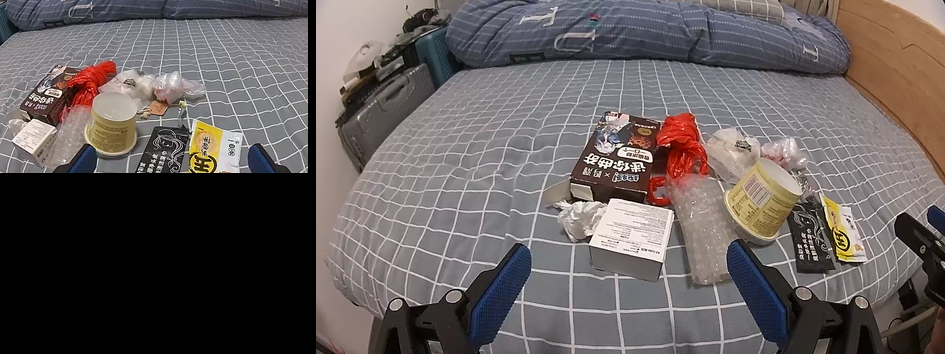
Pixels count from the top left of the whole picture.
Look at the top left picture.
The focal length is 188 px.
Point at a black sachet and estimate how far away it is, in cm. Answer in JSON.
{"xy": [162, 160], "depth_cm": 26.1}
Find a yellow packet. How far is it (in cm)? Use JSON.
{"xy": [213, 158], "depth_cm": 26.1}
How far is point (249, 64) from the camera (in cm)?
48.9
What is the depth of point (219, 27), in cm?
75.3
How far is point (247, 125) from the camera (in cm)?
32.4
